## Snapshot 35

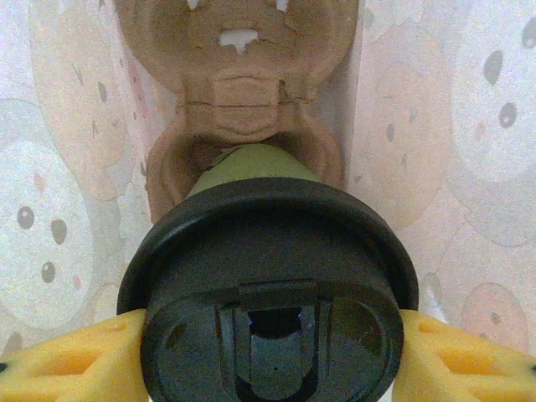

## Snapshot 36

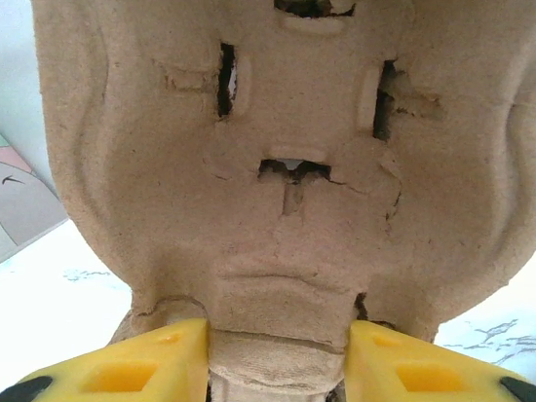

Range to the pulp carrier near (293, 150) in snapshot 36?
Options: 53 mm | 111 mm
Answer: 111 mm
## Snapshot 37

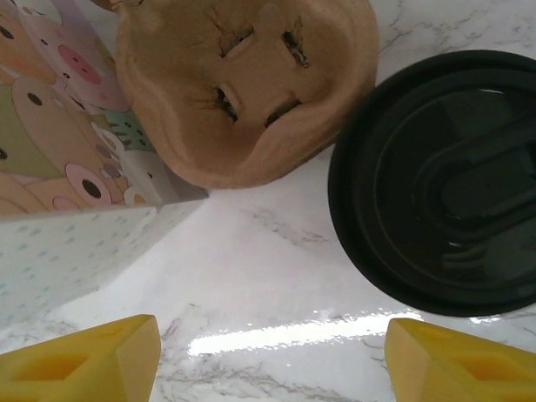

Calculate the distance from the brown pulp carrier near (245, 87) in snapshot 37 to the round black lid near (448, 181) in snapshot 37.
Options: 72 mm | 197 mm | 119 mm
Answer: 119 mm
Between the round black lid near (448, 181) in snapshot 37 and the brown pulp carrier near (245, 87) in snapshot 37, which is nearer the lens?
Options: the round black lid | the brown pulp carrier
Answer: the round black lid
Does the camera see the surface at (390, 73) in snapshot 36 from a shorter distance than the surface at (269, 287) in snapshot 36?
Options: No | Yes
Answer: No
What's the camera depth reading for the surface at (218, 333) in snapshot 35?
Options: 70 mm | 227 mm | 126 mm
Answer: 70 mm
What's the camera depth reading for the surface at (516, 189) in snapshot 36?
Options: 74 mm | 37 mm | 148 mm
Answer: 74 mm
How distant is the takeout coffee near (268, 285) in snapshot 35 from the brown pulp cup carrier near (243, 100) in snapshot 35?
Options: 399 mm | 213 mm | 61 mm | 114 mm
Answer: 114 mm
